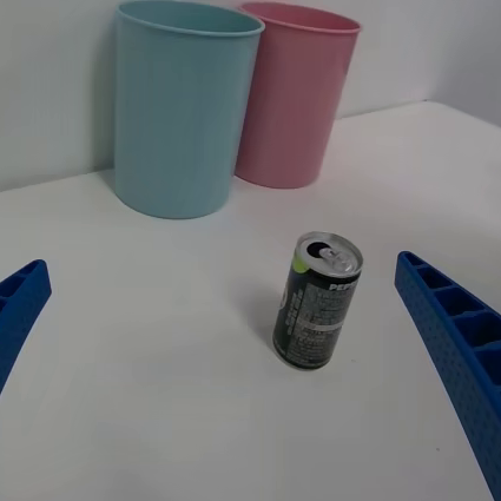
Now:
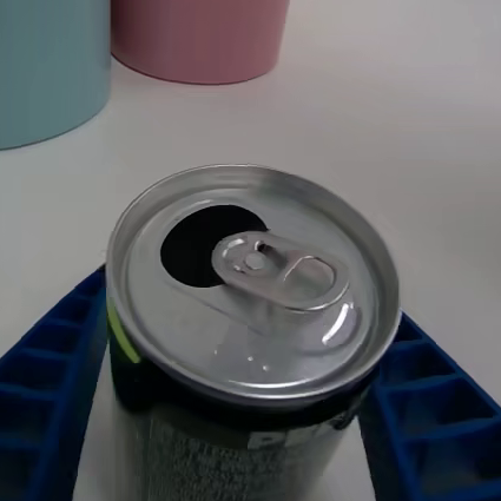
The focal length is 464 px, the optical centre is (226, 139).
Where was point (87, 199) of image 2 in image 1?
[233, 246]
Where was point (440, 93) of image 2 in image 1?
[417, 199]
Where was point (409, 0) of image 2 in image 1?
[409, 129]
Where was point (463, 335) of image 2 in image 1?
[404, 313]
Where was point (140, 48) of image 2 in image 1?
[245, 167]
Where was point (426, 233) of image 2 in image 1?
[394, 273]
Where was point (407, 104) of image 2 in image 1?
[395, 205]
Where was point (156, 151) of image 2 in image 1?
[259, 225]
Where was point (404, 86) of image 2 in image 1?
[396, 194]
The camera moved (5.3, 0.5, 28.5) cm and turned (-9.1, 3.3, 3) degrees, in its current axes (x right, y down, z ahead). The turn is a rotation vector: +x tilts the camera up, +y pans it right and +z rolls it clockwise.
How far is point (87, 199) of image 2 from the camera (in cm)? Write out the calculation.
Match in image 1: (233, 246)
Lens distortion: small
Without the rotation = (233, 246) rotated by (9.1, -3.3, -3) degrees = (210, 171)
Disparity in x = 210 - 87 = 123 px
Pixels from centre = 210 - 226 = -16 px
Depth = (focal length * move right - pixels from centre * move ahead) / disparity = (464 * 5.3 - (-16) * 28.5) / 123 = (2459.2 - (-456)) / 123 = 2915.2 / 123 = 23.7 cm
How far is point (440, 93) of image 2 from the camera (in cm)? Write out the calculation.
Match in image 1: (417, 199)
Lens distortion: small
Without the rotation = (417, 199) rotated by (9.1, -3.3, -3) degrees = (386, 115)
Disparity in x = 386 - 440 = -54 px
Pixels from centre = 386 - 226 = 160 px
Depth = (focal length * move right - pixels from centre * move ahead) / disparity = (464 * 5.3 - 160 * 28.5) / (-54) = (2459.2 - 4560) / (-54) = -2100.8 / (-54) = 38.9 cm
